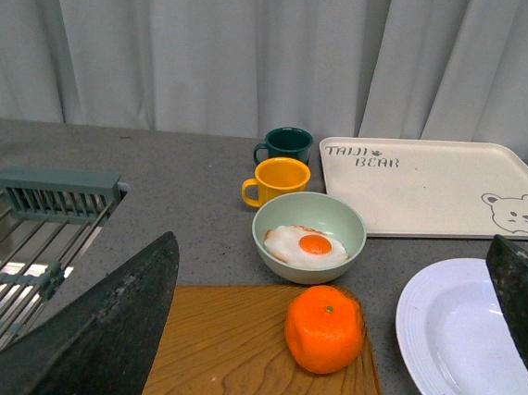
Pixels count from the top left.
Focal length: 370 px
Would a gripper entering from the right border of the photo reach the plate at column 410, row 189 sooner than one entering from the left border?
yes
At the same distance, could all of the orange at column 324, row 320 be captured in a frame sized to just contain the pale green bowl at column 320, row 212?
yes
